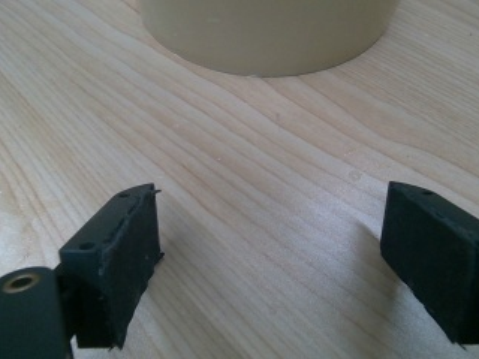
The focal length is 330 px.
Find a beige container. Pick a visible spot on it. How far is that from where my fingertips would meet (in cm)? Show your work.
Where the fingertips would meet: pixel (267, 198), depth ≈ 11.2 cm
Beige container: pixel (256, 38), depth ≈ 12.5 cm
Ahead = object depth − fingertip depth = 12.5 − 11.2 = 1.3 cm
Right of the fingertips ≈ -0.3 cm
Down from the fingertips ≈ -6.1 cm
Straight-line distance = √(ahead² + right² + down²) = √(1.3² + (-0.3)² + (-6.1)²) = 6.2 cm
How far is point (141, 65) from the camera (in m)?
0.147
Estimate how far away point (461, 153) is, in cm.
12.2
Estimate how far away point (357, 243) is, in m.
0.106
